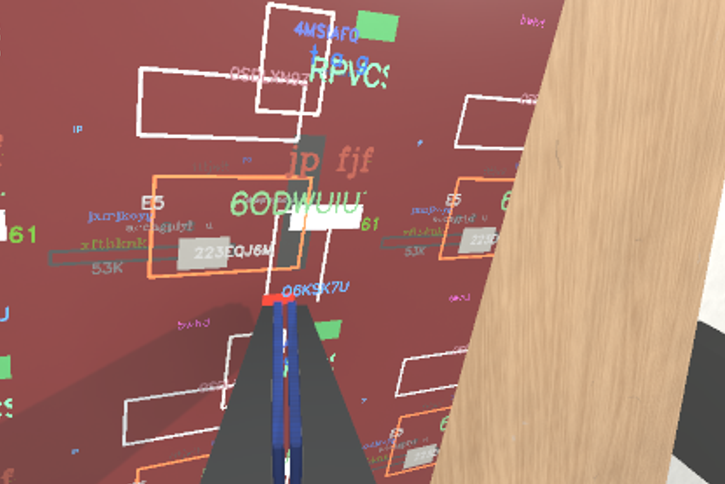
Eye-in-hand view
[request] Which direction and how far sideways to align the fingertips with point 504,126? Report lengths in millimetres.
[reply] right: 58 mm
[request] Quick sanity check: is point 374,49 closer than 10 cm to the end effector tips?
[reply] yes
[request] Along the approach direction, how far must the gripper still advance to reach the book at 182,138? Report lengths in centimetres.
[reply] 0.9 cm
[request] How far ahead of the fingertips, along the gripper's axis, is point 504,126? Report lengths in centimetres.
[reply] 3.5 cm
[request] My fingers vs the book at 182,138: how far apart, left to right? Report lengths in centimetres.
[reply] left: 2.1 cm
